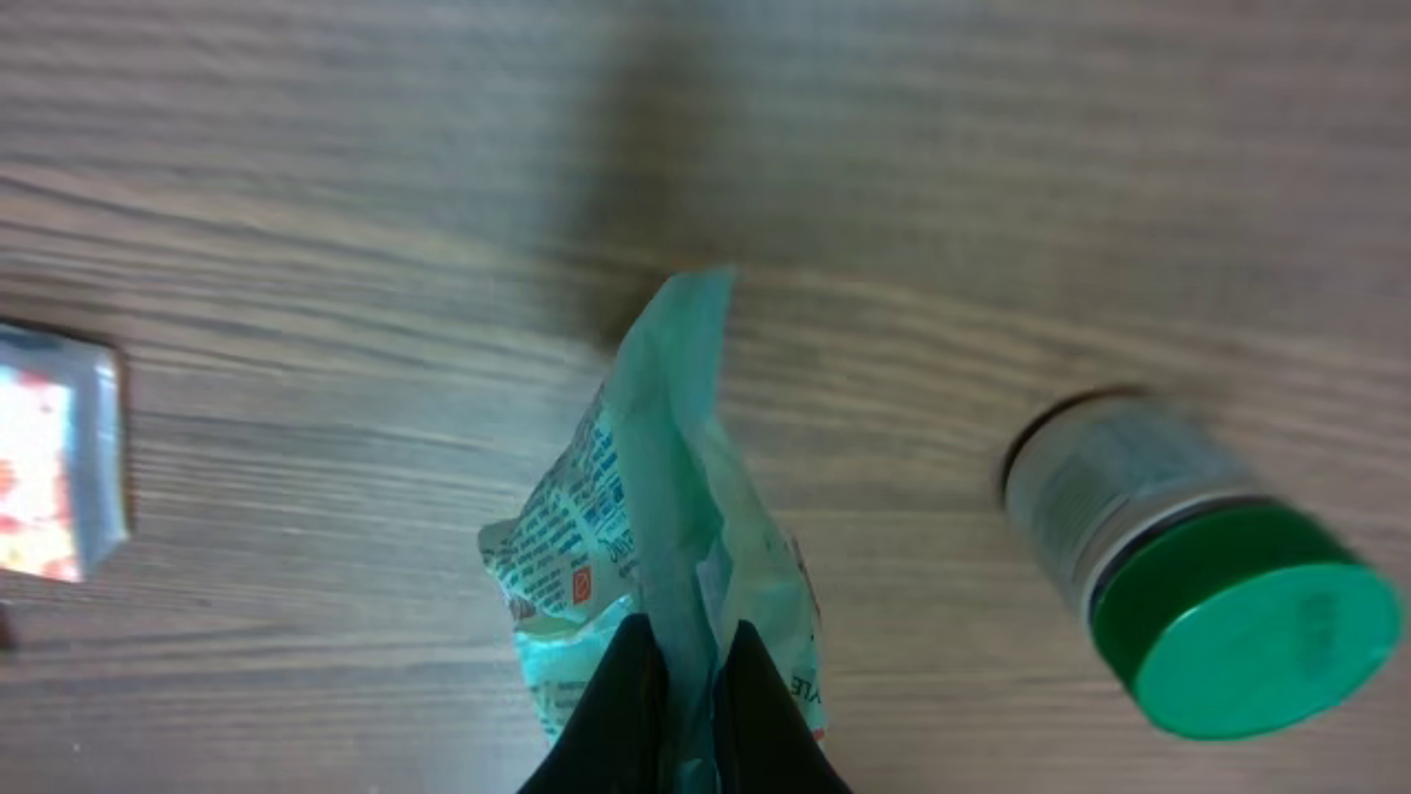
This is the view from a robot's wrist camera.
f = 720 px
depth at the packet near (60,395) (cm): 19
the green cap z-depth (cm): 18
object width the green cap (cm): 6
